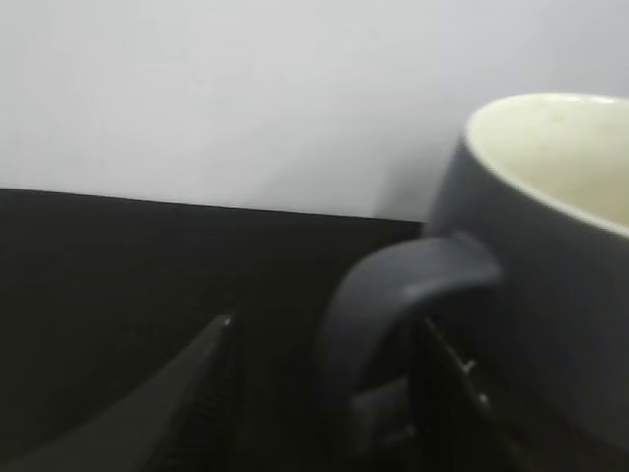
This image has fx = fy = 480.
How much distance separates the camera from the spot at (186,28)? Don't use digits.

Twenty-two centimetres

What distance is the spot at (366,103) from the camera at? Don't use digits.

Twenty-four centimetres

Depth reading at the spot at (489,21)? Don't use digits.

Twenty-two centimetres

What distance separates the spot at (489,21) from the spot at (33,46)? Don't use digits.

Twenty-one centimetres

